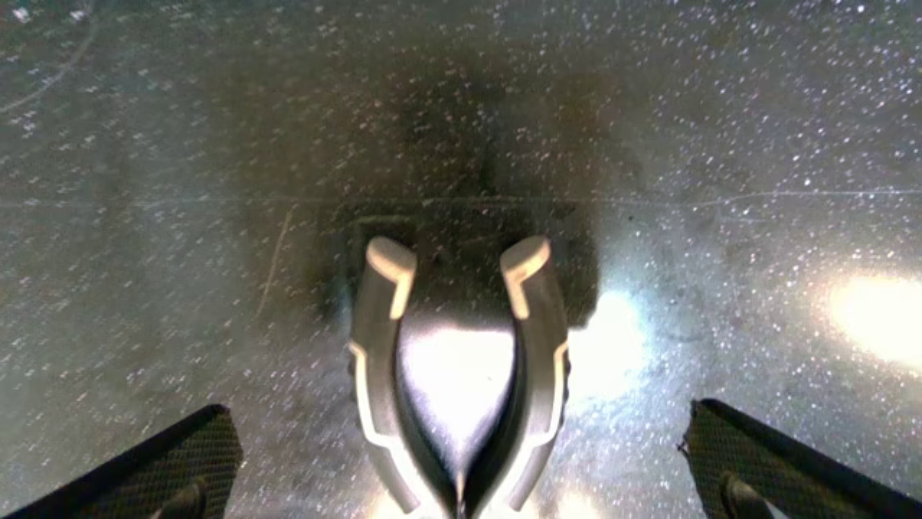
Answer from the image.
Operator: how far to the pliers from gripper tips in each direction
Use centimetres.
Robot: 1.1 cm to the right / 3.6 cm down / 1.5 cm forward
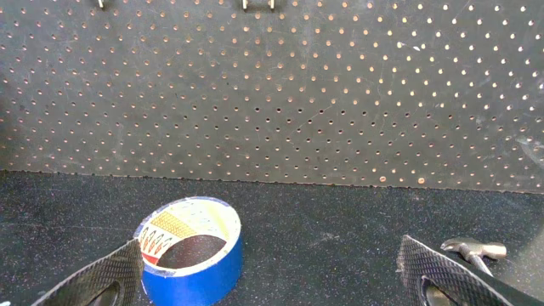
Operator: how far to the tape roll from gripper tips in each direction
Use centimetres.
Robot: 5.8 cm to the left / 11.4 cm down / 6.7 cm forward
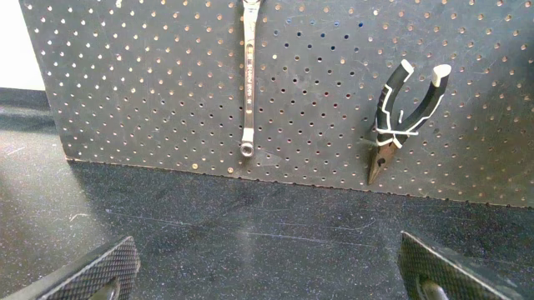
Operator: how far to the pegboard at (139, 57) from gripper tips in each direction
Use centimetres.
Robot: 16.9 cm to the left / 2.8 cm up / 27.0 cm forward
